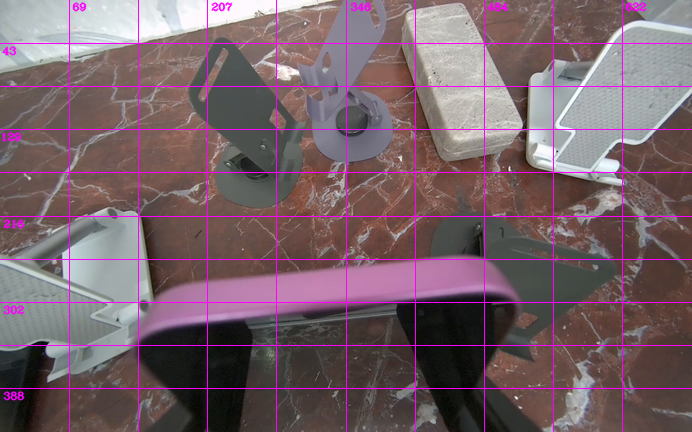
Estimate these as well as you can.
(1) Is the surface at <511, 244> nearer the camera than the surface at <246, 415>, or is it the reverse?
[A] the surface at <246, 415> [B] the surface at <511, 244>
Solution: B
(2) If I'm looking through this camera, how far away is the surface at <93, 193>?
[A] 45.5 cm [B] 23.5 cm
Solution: B
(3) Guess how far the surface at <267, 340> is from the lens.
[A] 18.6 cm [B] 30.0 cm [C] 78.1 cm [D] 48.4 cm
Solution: A
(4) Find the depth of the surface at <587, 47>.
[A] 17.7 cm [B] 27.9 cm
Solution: B
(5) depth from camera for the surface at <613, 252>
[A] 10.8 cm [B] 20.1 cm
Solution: B
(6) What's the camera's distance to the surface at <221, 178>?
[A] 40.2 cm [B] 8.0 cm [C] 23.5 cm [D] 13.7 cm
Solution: C
